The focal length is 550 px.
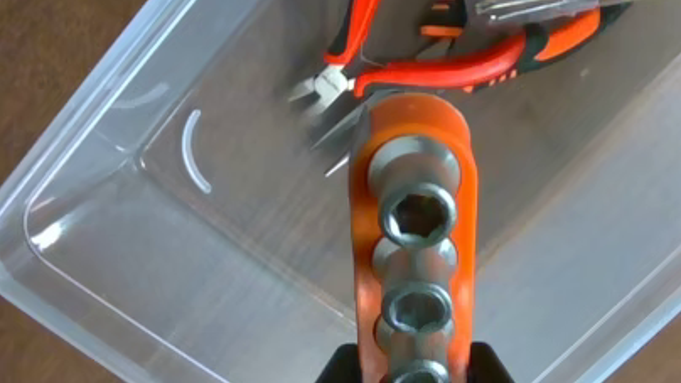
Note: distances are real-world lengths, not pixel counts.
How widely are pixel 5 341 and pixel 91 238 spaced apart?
7.2cm

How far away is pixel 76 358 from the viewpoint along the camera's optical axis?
0.975 feet

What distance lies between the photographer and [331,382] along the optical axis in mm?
78

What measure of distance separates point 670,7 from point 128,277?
289mm

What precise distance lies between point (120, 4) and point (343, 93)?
9.9cm

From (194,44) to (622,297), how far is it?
0.833ft

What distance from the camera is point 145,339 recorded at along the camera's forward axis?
188mm

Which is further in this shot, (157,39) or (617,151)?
(617,151)

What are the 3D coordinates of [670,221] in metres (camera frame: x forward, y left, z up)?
(0.271, -0.176, -0.017)

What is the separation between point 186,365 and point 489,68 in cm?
15.5

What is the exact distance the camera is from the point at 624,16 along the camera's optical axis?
23.7 cm

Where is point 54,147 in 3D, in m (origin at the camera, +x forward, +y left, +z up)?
(0.159, 0.076, 0.012)

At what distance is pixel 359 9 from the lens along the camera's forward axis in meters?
0.213

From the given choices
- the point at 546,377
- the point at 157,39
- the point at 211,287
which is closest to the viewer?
the point at 157,39

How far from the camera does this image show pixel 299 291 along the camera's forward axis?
0.284 m

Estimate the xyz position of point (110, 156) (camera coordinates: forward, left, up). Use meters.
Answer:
(0.260, 0.101, 0.016)

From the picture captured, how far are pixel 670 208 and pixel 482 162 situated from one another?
0.107 meters

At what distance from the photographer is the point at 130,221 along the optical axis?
0.272 metres

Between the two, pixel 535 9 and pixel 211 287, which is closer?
pixel 535 9

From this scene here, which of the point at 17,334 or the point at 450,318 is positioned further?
the point at 17,334

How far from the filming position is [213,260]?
0.913 feet

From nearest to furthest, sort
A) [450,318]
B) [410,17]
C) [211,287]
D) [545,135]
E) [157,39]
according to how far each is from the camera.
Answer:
1. [450,318]
2. [157,39]
3. [410,17]
4. [545,135]
5. [211,287]

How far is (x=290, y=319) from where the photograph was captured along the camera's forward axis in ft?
0.948
